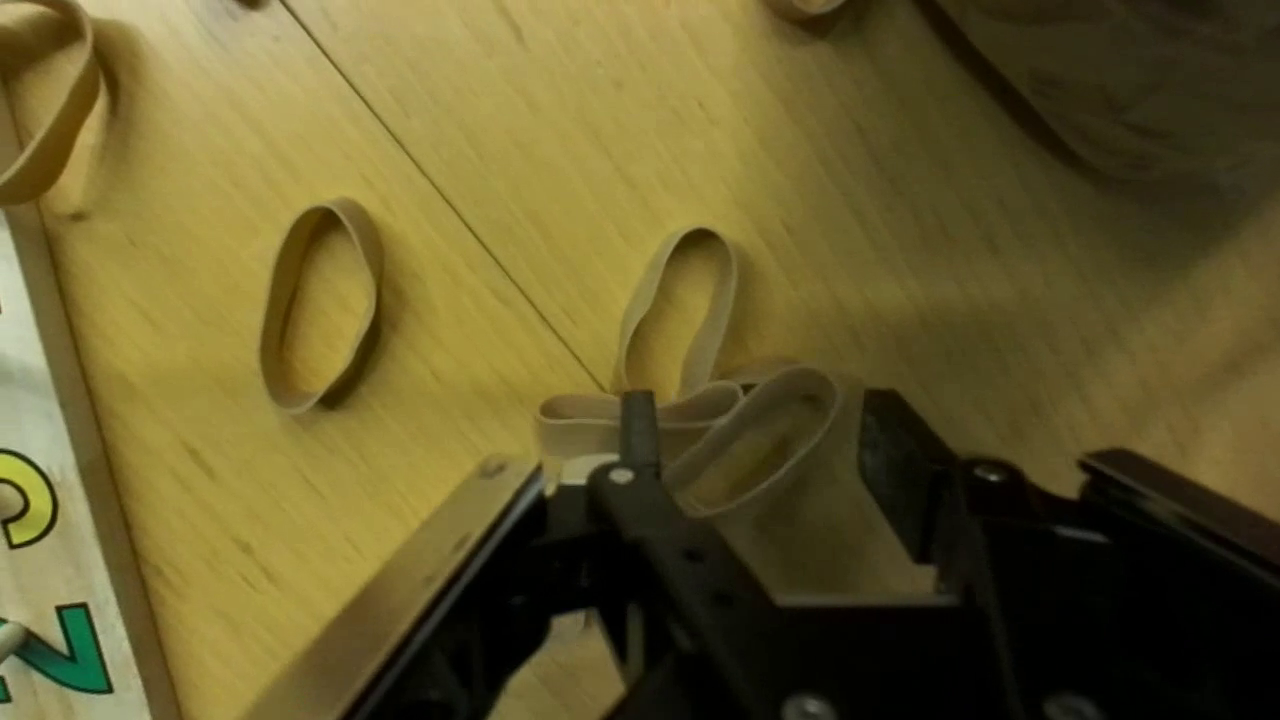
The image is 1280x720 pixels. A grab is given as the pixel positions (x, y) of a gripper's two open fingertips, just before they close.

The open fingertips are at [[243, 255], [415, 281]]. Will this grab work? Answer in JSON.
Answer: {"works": true}

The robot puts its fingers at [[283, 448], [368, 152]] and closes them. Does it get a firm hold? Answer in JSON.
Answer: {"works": true}

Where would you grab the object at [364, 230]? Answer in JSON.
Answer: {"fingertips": [[226, 278], [420, 335]]}

